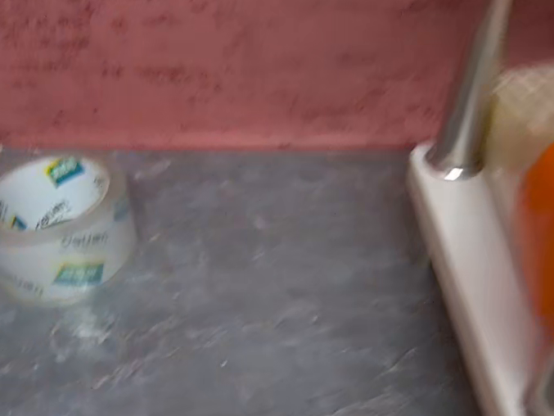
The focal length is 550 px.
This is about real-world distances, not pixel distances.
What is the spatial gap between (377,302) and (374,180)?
12.5cm

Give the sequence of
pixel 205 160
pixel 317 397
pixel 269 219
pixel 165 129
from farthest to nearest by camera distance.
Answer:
pixel 165 129 > pixel 205 160 > pixel 269 219 > pixel 317 397

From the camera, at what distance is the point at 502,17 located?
0.280 meters

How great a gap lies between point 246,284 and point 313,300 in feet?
0.145

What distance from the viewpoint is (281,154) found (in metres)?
0.472

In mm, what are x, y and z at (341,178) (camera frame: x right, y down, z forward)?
(47, -18, 444)

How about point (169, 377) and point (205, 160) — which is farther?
point (205, 160)

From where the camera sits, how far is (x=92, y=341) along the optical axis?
31.3 cm

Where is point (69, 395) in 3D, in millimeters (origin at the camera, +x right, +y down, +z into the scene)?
(-115, 96, 283)

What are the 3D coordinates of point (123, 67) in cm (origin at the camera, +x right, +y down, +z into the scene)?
(-13.1, -10.7, 47.8)

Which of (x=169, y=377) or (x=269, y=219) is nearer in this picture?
(x=169, y=377)

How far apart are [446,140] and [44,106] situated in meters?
0.355

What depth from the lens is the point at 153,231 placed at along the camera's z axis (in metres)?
0.395

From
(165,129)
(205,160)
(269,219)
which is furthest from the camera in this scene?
(165,129)

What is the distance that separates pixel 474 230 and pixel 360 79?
22.0 cm

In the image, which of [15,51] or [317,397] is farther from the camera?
[15,51]

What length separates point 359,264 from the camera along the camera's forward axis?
0.364 meters

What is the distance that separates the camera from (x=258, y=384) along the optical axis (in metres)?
0.290

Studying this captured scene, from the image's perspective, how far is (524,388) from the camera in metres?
0.209

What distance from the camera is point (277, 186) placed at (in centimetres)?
43.7

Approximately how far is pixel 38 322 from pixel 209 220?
13.8 centimetres

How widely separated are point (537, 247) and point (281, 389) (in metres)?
0.136

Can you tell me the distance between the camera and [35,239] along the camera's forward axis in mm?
315
